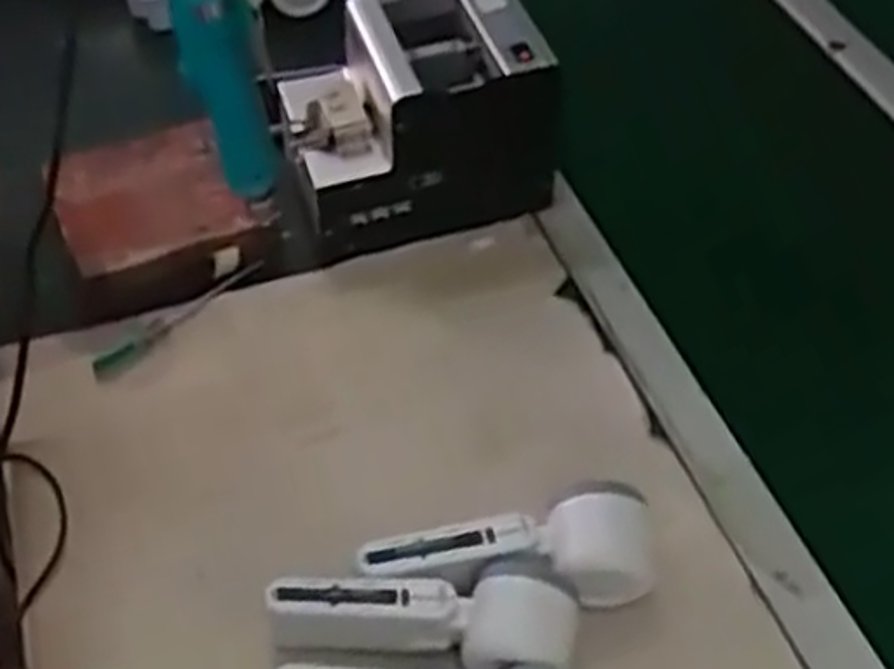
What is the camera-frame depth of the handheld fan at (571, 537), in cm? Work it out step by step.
Edges: (358, 549), (654, 549)
True size across the line of sight: about 17.0 cm
Size in the image = 654 - 358 = 296 px
Focal length: about 1170 px
Distance from the camera = focal length * true size / size in the image = 1170 * 17.0 / 296 = 67.2 cm
